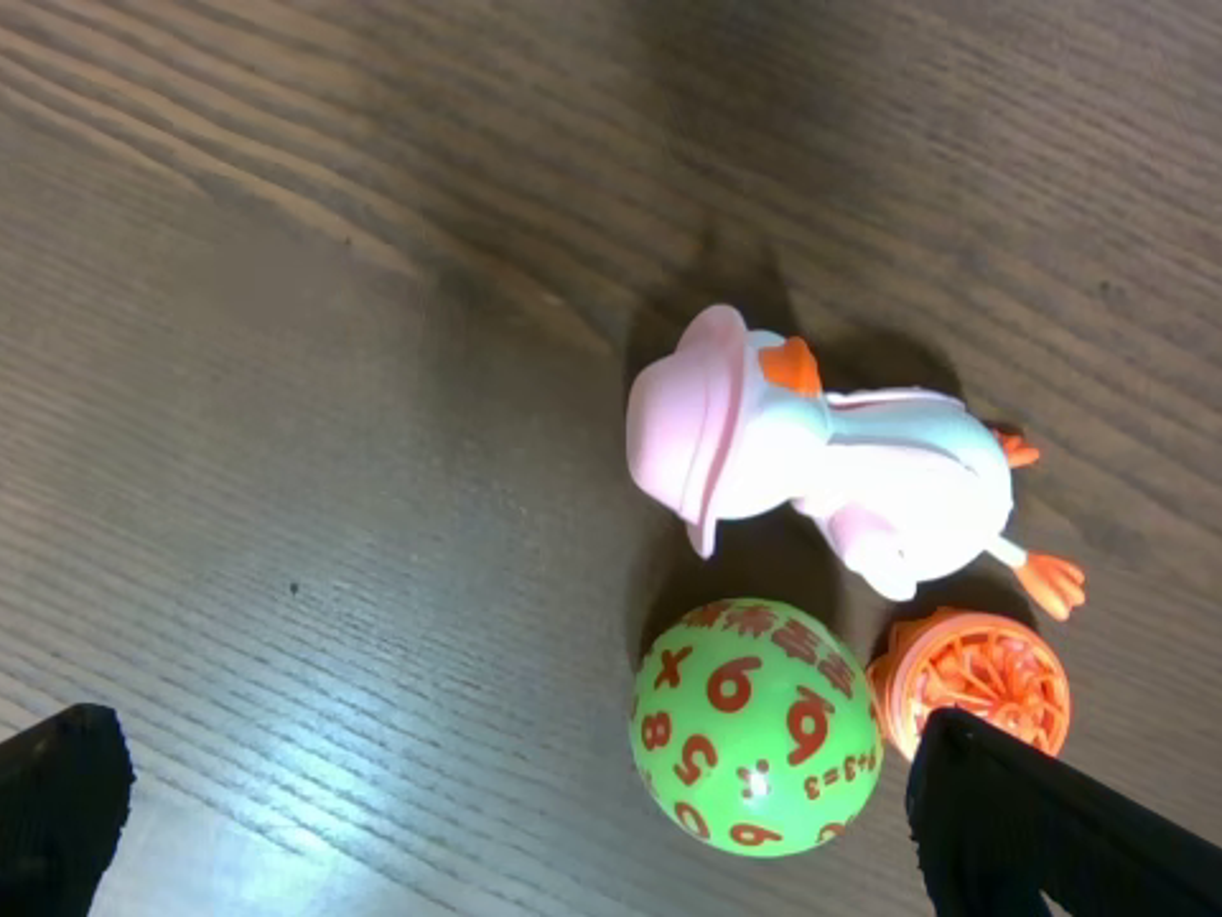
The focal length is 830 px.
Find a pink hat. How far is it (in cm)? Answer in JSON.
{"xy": [688, 416], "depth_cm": 21.7}
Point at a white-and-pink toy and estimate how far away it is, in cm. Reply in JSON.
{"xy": [887, 462], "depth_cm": 21.6}
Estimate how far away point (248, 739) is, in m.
0.26
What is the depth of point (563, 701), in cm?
26.0
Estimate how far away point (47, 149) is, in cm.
25.8
